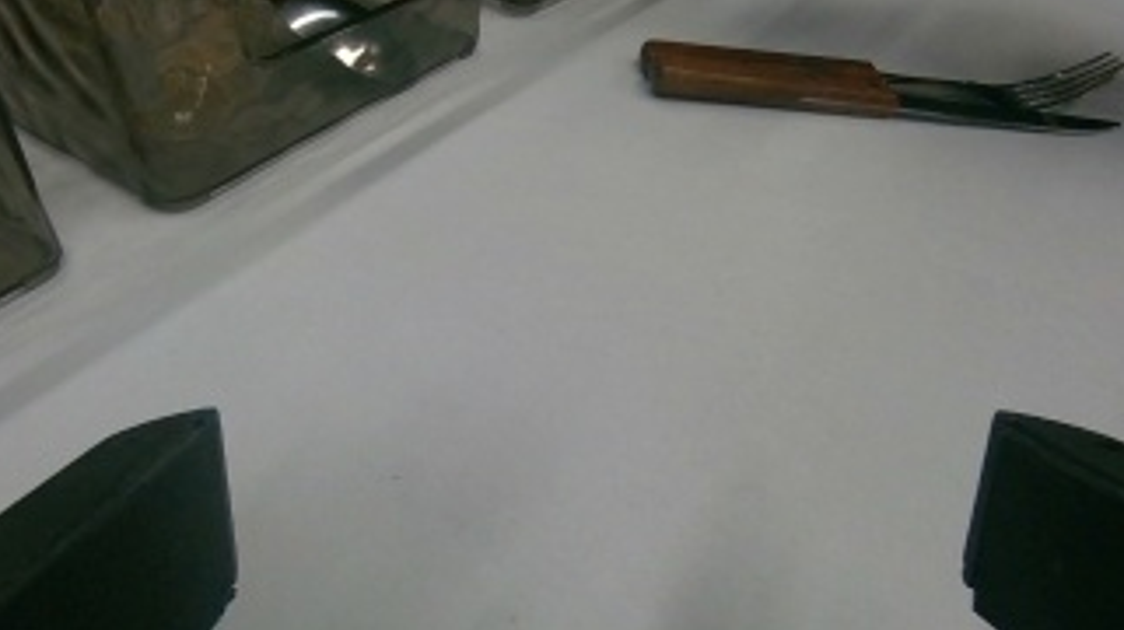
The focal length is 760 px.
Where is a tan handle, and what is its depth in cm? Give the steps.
Pixel: (695, 71)
Opposite edges: (640, 66), (895, 91)
Apparent size = √((895 - 640)² + (91 - 66)²) = 256 px
Physical size ≈ 10.2 cm
Depth = focal length · physical size / apparent size = 760 · 10.2 / 256 = 30.3 cm
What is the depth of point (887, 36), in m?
0.358
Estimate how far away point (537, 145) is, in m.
0.259
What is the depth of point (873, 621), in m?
0.157
